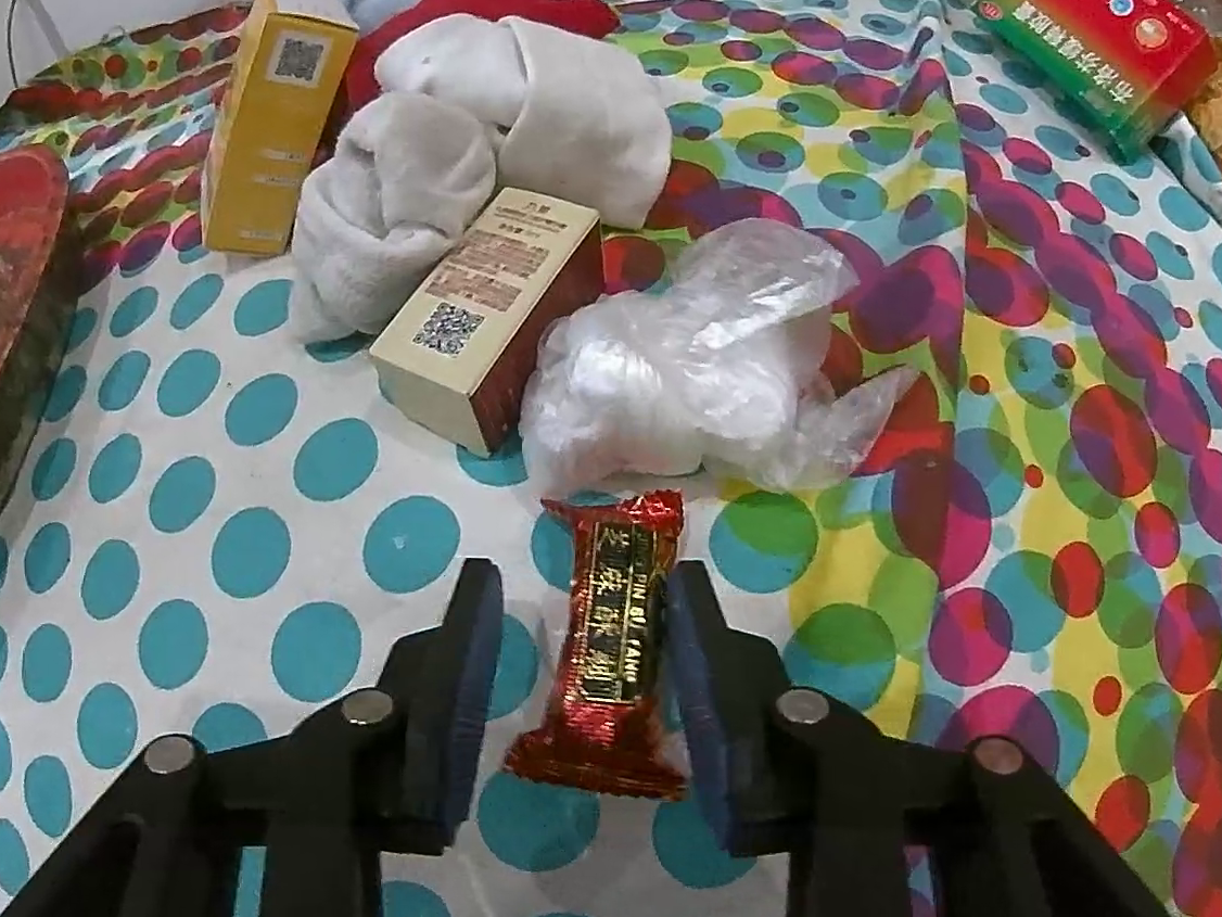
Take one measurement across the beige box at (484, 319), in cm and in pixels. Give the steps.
Physical span ≈ 6.7 cm
Endpoints: (419, 423), (559, 201)
Span in the image = √((559 − 419)² + (423 − 201)²) = 262 px
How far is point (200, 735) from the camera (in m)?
0.131
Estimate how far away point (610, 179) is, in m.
0.183
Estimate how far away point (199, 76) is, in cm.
32.5
